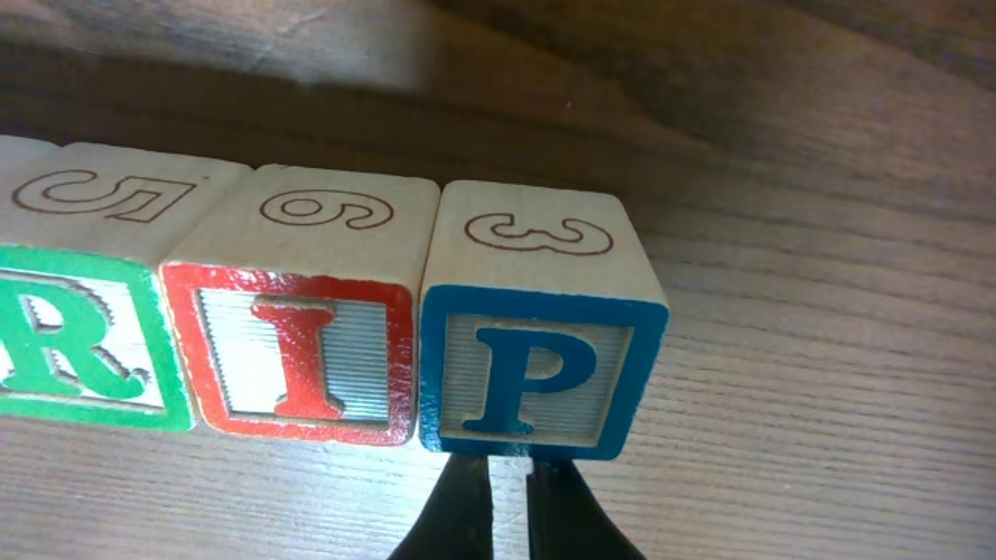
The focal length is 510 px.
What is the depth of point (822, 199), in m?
0.083
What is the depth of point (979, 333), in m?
0.098
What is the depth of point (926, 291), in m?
0.093
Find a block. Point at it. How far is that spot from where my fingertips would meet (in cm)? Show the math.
Where the fingertips would meet: pixel (491, 463), depth ≈ 9.5 cm
Block: pixel (545, 304), depth ≈ 5.7 cm
Ahead = object depth − fingertip depth = 5.7 − 9.5 = -3.8 cm
Right of the fingertips ≈ 0.6 cm
Down from the fingertips ≈ -3.2 cm
Total distance = √(ahead² + right² + down²) = √((-3.8)² + 0.6² + (-3.2)²) = 5.0 cm
